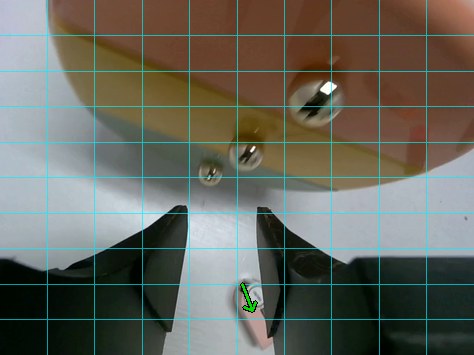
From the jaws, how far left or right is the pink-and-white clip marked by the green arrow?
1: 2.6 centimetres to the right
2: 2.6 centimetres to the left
1
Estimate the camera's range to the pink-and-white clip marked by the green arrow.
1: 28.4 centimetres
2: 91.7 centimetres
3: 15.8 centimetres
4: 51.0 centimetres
1
